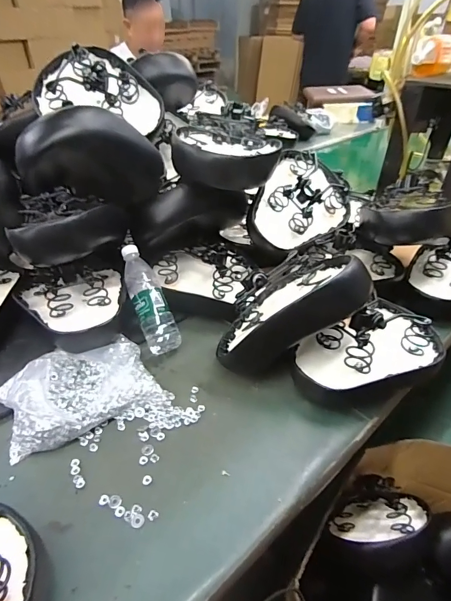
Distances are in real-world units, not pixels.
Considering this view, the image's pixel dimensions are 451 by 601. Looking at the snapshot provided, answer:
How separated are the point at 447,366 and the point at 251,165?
4.987ft

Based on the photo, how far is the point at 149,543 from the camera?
0.441 meters

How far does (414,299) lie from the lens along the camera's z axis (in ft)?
2.830

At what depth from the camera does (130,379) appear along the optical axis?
2.022ft

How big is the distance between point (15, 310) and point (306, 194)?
61.9 cm

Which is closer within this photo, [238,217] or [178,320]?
[178,320]

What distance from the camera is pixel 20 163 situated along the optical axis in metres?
0.656

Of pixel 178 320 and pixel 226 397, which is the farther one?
pixel 178 320

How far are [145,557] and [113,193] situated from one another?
681mm

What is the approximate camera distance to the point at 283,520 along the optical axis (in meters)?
0.461

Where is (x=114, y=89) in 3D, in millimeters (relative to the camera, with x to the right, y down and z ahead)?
(-226, -429, 771)

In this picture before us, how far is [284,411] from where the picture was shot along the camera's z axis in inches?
23.31

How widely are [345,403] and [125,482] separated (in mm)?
367

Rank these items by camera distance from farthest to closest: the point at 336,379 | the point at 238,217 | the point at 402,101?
the point at 402,101 > the point at 238,217 > the point at 336,379

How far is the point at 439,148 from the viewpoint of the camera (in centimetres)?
135.4

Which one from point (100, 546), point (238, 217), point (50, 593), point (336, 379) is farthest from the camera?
point (238, 217)

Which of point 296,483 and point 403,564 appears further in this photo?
point 403,564

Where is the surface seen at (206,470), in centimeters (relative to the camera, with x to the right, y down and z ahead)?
(-2.7, 24.9, 51.0)

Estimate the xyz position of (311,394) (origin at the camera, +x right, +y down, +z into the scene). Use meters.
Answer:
(0.148, 0.163, 0.612)

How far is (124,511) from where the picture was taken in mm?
468

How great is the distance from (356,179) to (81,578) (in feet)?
8.157

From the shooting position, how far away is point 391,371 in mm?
572

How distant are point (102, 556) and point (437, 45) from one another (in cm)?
146.6
